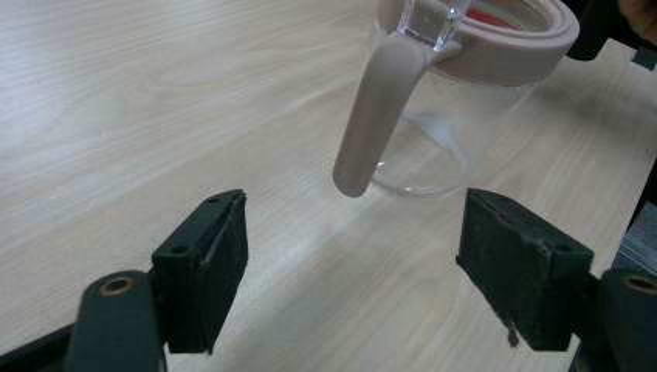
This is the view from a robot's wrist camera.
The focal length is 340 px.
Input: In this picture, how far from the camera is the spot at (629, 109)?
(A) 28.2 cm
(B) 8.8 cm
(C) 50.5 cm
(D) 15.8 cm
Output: (A) 28.2 cm
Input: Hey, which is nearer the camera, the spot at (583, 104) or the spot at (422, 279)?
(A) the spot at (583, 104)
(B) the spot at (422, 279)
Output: (B) the spot at (422, 279)
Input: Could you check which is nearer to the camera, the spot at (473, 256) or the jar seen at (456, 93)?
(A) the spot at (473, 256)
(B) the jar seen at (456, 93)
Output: (A) the spot at (473, 256)
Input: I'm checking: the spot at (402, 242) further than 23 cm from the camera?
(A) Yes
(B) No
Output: (B) No
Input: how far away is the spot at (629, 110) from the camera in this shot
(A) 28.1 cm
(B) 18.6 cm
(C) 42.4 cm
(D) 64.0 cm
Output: (A) 28.1 cm
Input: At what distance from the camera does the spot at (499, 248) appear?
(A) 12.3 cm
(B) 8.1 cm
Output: (B) 8.1 cm
